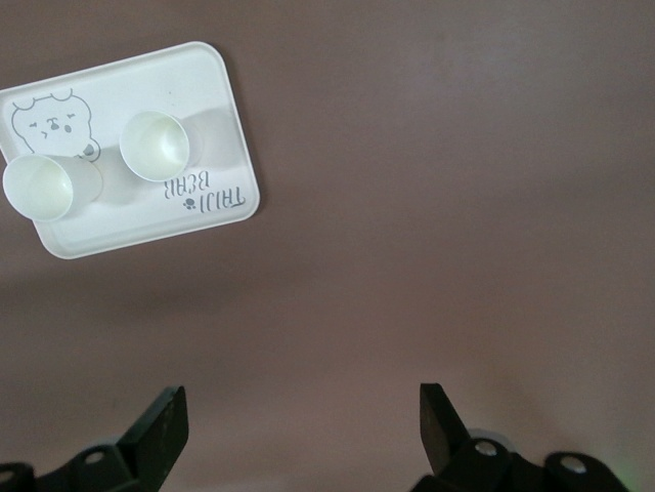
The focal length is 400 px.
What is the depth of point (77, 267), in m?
0.560
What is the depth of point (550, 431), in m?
0.621
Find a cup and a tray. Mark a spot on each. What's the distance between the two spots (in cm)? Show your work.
Cup: pixel (46, 189), depth ≈ 48.0 cm
Tray: pixel (74, 113), depth ≈ 50.2 cm
Difference across the image ≈ 10.2 cm
Depth difference = 50.2 - 48.0 = 2.2 cm
Straight-line distance = sqrt(difference across the image^2 + depth difference^2) = sqrt(10.2^2 + 2.2^2) = 10.4 cm
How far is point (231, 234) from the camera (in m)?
0.542
